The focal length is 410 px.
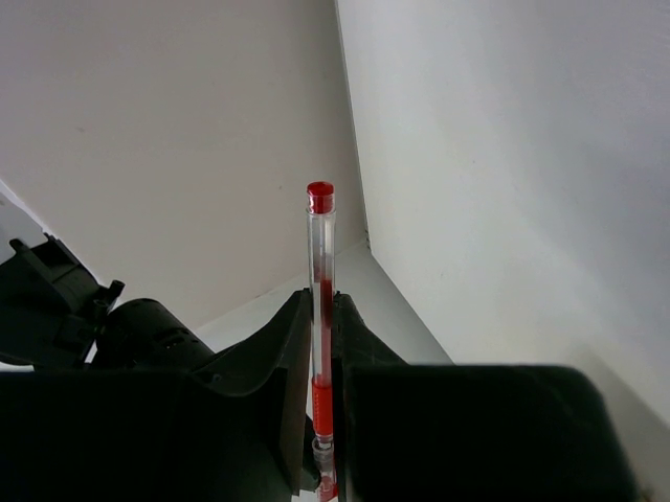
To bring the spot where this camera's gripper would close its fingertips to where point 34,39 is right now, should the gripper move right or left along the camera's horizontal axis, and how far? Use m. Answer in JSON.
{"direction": "left", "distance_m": 0.397}

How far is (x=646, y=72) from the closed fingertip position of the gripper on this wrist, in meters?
0.244

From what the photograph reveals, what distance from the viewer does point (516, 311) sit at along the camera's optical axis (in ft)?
1.612

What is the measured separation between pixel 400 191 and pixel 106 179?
49.6cm

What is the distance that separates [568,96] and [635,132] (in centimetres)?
5.5

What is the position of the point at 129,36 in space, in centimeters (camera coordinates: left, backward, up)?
(30.1, -58.2, 30.9)

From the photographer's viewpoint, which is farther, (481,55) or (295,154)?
(295,154)

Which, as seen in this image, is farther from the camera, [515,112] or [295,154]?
[295,154]

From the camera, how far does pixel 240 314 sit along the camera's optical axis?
1.004 meters

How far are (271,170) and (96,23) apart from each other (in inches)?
14.49

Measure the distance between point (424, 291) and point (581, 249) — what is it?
1.384 ft

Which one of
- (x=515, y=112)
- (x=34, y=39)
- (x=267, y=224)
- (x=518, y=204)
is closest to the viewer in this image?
(x=515, y=112)

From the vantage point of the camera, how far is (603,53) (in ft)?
0.853

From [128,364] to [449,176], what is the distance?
398mm

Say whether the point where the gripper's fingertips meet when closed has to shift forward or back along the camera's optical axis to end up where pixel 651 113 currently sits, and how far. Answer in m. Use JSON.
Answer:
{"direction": "forward", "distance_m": 0.099}

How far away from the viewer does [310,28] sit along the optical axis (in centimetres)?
69.1

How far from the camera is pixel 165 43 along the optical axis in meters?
0.608

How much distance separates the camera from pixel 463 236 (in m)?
0.539

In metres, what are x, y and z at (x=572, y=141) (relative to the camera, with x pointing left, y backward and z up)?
(-0.179, -0.311, 0.084)

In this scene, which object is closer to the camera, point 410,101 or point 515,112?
point 515,112

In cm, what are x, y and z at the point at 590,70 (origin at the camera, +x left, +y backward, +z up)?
(-16.9, -27.2, 12.1)

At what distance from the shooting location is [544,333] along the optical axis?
0.456m

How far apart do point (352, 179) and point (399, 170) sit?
0.975 feet

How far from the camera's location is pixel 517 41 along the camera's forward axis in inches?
12.53

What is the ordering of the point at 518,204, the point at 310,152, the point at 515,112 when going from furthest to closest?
1. the point at 310,152
2. the point at 518,204
3. the point at 515,112

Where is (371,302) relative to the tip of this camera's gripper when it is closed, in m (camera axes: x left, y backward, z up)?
(-0.083, -0.819, -0.102)

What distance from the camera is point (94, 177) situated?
67.9 centimetres
